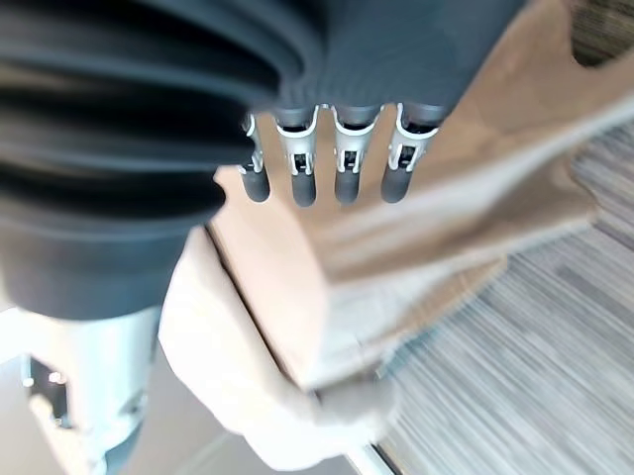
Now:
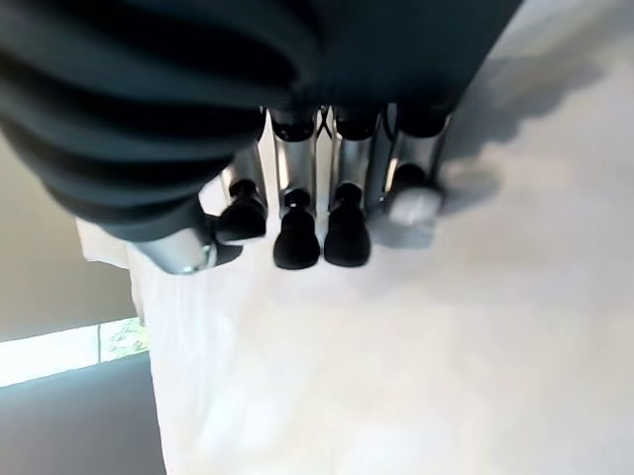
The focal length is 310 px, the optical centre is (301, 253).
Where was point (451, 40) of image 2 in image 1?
on the gripper
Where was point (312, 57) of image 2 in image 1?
on the gripper
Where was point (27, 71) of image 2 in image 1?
on the gripper
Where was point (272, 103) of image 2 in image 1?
on the gripper
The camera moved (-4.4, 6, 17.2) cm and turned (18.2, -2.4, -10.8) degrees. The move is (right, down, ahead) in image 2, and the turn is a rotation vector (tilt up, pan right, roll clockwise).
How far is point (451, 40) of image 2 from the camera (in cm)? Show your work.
Same point in image 1: it moves with the camera, so can't triangulate
Depth by eye ≈ 6.5 cm
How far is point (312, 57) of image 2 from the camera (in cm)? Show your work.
Same point in image 1: it moves with the camera, so can't triangulate
Depth by eye ≈ 5.9 cm
